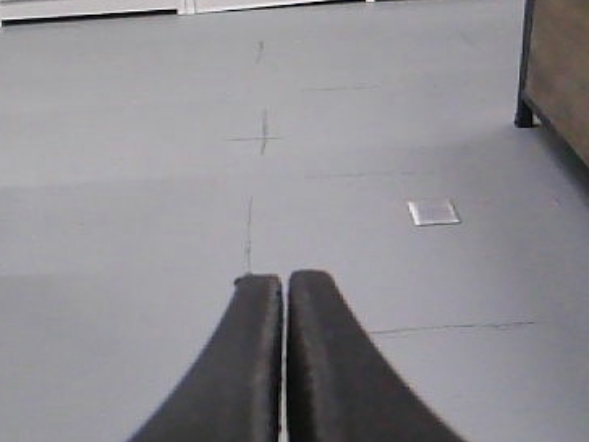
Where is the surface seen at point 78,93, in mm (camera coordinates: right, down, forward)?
(-817, -482, 2978)

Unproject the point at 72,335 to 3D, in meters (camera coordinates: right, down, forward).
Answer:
(-0.462, 0.237, 1.694)

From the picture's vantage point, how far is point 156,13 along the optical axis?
12.778 ft

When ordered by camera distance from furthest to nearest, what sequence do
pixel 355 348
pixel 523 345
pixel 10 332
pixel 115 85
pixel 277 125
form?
pixel 115 85 → pixel 277 125 → pixel 10 332 → pixel 523 345 → pixel 355 348

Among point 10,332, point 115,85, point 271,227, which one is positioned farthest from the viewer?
point 115,85

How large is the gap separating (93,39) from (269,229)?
196.1 cm

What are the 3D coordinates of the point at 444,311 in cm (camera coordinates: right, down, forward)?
(30.9, 18.6, 170.3)

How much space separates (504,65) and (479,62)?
0.296ft

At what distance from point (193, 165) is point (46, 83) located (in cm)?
105.0

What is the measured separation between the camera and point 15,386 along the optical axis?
157.5cm

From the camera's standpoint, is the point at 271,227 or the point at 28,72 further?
the point at 28,72

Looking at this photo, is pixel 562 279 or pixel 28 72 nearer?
pixel 562 279

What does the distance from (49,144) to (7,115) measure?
0.358 metres

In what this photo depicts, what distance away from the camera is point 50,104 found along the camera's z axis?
9.433ft

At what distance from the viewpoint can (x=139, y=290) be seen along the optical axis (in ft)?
5.994

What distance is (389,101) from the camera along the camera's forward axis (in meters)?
2.730

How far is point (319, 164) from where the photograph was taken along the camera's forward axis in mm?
2341

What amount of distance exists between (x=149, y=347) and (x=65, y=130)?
124.5 cm

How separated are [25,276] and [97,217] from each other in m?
0.289

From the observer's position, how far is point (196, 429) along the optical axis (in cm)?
7.9

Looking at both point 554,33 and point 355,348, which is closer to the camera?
point 355,348

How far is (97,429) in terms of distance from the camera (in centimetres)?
146.4

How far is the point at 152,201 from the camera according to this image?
218.7 cm
